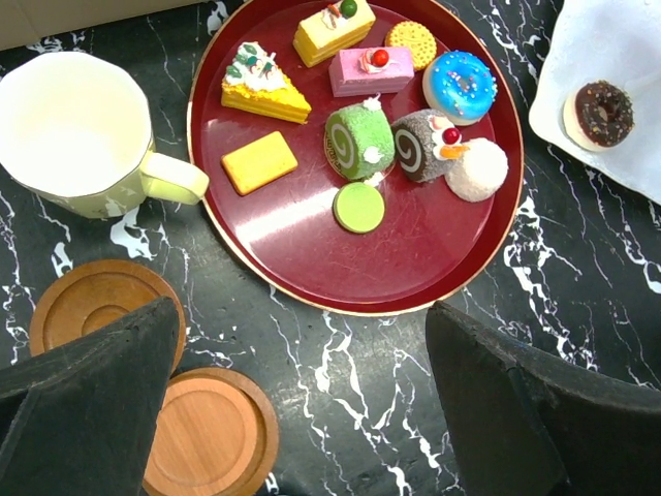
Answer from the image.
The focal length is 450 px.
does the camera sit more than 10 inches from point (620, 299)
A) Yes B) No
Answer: A
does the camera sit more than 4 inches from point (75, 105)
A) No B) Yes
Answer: B
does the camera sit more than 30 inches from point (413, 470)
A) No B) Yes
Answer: A
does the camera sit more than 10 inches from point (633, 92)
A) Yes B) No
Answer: A
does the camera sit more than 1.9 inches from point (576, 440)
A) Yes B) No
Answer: A
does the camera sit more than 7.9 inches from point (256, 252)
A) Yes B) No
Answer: A
